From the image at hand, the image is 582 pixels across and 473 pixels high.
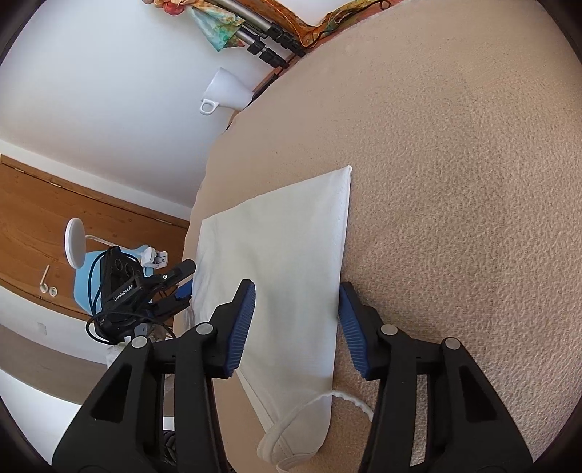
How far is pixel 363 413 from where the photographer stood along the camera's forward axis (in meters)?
0.081

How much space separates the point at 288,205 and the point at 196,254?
196 millimetres

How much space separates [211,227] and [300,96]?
0.193m

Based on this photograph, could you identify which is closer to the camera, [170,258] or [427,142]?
[427,142]

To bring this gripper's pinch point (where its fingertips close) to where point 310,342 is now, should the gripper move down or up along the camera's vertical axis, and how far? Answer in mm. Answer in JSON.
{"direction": "down", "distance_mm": 29}

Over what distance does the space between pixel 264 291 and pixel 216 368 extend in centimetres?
10.2

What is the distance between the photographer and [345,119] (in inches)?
6.08

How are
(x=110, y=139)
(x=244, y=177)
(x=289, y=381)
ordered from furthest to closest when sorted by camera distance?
(x=110, y=139) > (x=244, y=177) > (x=289, y=381)

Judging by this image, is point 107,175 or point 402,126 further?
point 107,175

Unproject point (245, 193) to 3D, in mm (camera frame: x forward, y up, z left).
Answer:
(255, 41, 55)

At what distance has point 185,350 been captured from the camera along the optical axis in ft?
0.209

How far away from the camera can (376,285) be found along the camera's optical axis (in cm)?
10.3

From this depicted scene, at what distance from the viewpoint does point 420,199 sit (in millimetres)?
97

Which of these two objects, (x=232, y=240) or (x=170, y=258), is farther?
(x=170, y=258)

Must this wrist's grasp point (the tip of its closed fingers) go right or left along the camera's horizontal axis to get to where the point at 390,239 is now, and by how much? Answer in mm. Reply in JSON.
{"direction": "right", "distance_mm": 47}

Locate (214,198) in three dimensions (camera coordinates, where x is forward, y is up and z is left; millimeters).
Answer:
(351, 50, 128)

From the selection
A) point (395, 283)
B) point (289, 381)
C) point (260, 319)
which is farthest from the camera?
point (260, 319)

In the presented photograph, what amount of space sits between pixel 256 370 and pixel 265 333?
0.106 feet

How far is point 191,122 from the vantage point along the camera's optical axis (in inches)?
23.31

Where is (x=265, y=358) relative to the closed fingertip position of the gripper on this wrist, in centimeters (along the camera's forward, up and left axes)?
(1.1, -5.6, 2.1)

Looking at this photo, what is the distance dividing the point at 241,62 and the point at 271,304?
0.466 meters

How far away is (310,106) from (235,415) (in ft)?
1.018

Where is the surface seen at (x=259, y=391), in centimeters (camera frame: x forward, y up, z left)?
(13.4, -12.1, 2.5)

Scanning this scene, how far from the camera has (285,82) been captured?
27.1 cm

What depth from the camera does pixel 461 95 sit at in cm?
8.2

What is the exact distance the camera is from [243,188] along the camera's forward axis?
0.263 meters

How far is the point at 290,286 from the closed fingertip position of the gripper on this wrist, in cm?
1.5
